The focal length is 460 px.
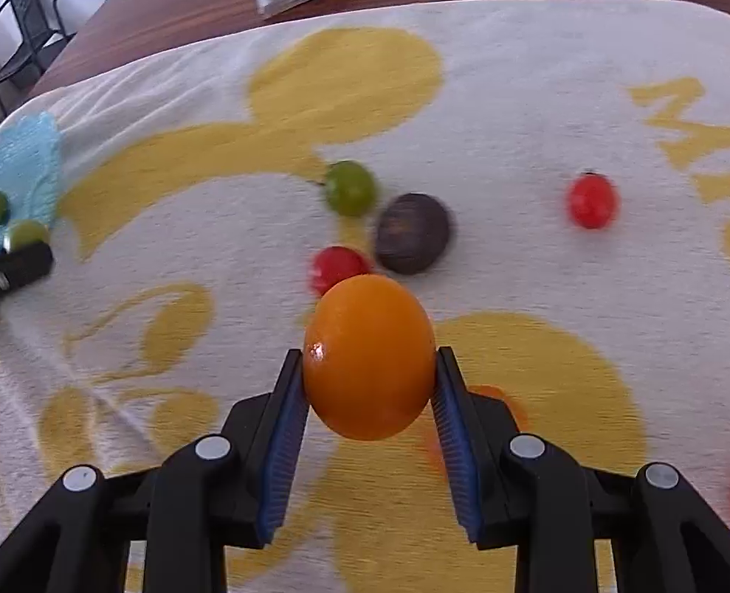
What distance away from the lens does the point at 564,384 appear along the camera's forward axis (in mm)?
179

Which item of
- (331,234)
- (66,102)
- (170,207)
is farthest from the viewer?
(66,102)

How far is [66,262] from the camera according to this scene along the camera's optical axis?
0.945 feet

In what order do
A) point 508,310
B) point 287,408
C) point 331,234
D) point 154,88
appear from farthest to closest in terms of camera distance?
point 154,88 > point 331,234 > point 508,310 > point 287,408

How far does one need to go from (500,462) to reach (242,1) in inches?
21.03

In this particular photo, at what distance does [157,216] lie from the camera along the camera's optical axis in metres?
0.283

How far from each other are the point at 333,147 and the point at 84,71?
452mm

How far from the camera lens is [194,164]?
11.73 inches

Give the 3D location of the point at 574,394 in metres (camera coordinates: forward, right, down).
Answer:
(0.176, 0.089, 0.044)

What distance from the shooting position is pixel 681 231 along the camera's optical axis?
0.635ft

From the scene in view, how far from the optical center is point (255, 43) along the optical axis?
1.168 feet

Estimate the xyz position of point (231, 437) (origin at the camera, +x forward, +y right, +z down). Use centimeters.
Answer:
(8.3, -2.6, 2.8)

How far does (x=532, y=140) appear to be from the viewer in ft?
0.788

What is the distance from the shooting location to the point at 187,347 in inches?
9.08

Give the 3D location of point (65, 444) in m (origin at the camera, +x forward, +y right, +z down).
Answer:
(0.216, -0.175, 0.093)

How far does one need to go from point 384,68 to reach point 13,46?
328.9 cm

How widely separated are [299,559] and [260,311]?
12.4 centimetres

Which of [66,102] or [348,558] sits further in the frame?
[66,102]

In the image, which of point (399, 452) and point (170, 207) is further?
point (170, 207)

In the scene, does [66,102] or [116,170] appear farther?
[66,102]

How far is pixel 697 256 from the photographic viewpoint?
185 mm

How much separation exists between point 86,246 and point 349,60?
0.244m

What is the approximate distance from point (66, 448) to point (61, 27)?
2468 mm
